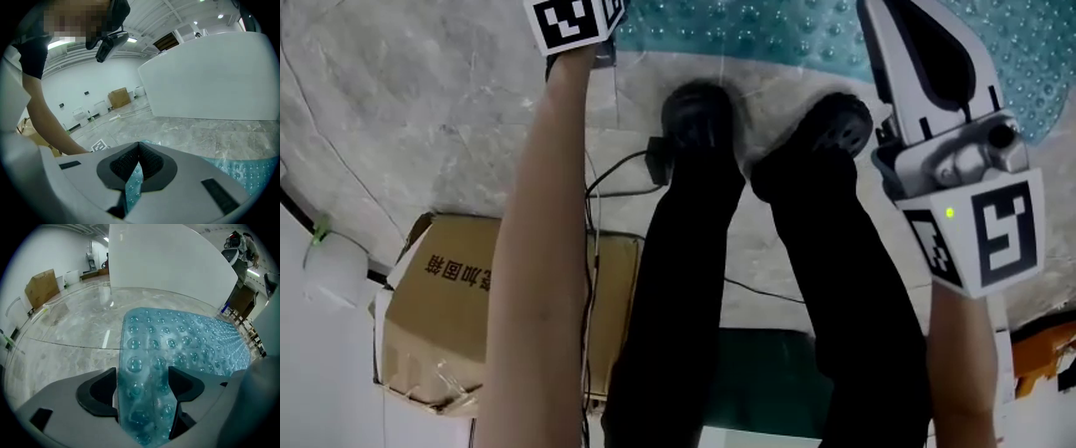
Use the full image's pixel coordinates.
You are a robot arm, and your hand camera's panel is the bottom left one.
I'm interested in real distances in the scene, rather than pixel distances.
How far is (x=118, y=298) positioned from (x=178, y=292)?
0.52 meters

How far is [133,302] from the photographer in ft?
0.84

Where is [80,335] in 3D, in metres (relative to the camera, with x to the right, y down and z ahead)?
(-0.157, 0.001, 0.134)

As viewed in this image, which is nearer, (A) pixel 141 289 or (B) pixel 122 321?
(B) pixel 122 321

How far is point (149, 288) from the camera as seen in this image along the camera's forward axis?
0.45 m

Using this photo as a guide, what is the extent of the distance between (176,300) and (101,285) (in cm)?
67.9

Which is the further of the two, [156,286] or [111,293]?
[156,286]

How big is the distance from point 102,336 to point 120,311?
0.11m

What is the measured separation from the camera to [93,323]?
164 millimetres

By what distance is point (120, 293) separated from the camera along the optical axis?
323 millimetres

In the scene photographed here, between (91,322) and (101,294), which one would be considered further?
(101,294)

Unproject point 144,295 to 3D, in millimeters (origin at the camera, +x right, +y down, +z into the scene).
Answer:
(14, -216, 325)

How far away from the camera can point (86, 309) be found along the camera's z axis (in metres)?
0.21

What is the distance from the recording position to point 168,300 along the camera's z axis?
1.057 ft

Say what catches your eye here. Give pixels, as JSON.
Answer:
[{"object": "big white wall", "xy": [166, 263]}]

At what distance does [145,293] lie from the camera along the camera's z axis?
1.160 feet

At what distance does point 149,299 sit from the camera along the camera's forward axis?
0.30 m

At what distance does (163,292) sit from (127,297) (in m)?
0.29
